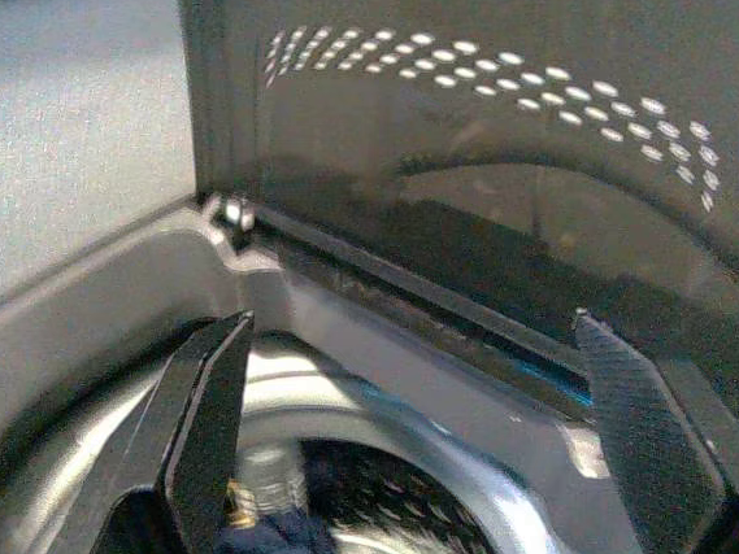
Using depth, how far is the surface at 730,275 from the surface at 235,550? 0.537 m.
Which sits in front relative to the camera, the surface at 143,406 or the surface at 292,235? The surface at 143,406.
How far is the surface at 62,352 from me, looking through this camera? 0.389 m.
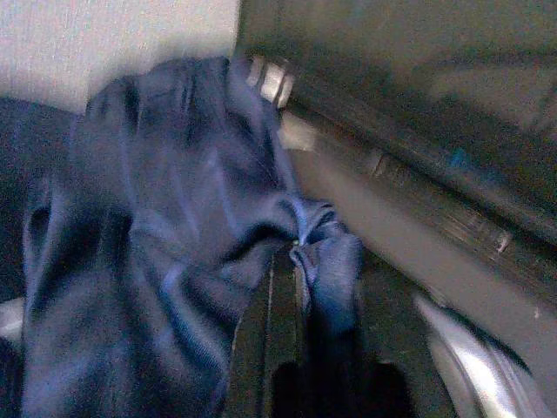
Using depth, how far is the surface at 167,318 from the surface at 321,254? 0.048 m.
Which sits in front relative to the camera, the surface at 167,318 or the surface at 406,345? The surface at 406,345.
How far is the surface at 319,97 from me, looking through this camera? 0.280 m.
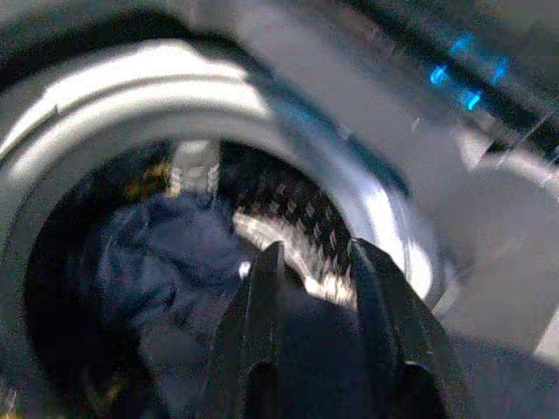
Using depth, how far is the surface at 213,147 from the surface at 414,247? 0.309 m.
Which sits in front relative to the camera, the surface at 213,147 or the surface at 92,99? The surface at 92,99.
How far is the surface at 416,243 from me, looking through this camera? 0.307 m.
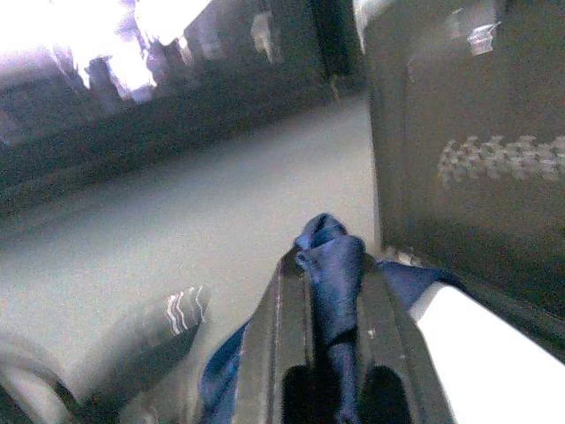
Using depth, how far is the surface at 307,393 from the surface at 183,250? 0.492 m.
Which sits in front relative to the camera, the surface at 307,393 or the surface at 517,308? The surface at 307,393.
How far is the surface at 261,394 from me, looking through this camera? 0.063 m.
